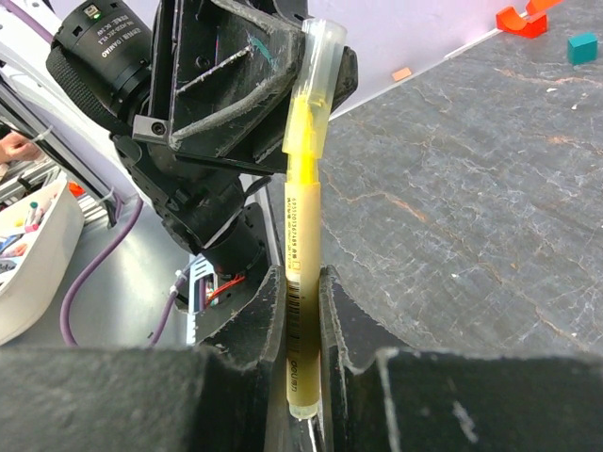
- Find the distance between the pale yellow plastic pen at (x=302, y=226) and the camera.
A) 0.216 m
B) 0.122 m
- B)
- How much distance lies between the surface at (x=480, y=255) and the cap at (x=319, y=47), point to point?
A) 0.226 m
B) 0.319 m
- B)
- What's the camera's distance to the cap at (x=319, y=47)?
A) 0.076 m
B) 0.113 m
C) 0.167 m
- B)
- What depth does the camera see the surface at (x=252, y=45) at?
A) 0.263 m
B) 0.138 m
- B)
